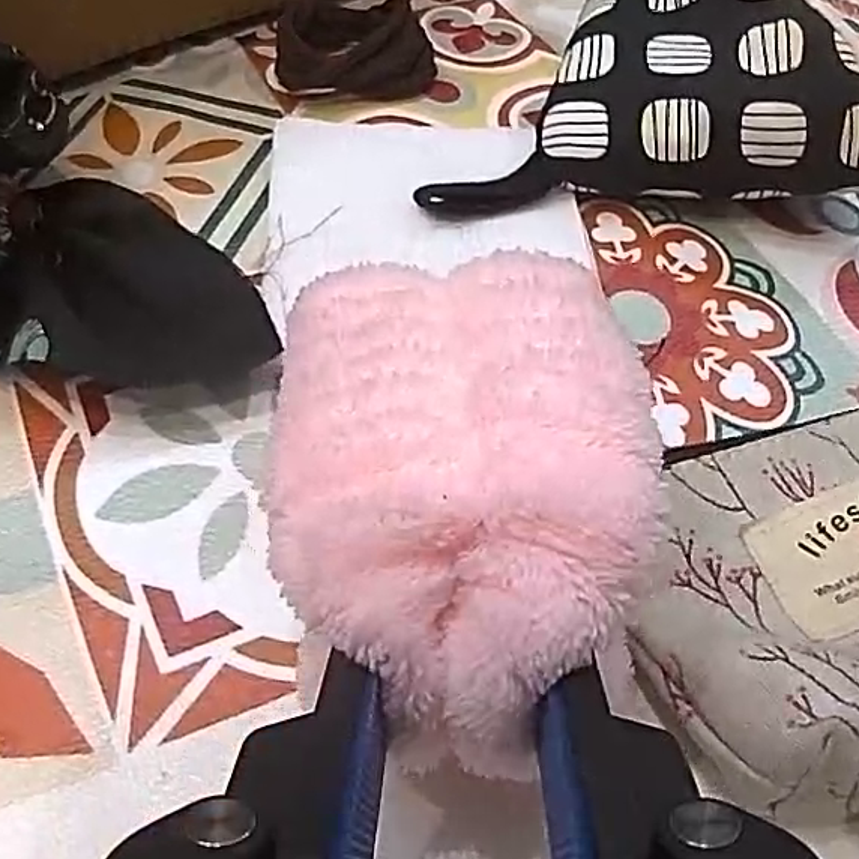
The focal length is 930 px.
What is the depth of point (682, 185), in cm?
22.1
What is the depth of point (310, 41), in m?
0.254
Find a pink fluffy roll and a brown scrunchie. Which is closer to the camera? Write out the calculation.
Pink fluffy roll: at (466, 449), depth: about 11.6 cm
Brown scrunchie: at (332, 50), depth: about 26.2 cm
Compare the depths: 11.6 < 26.2
Closer: pink fluffy roll
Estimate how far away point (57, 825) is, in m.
0.132
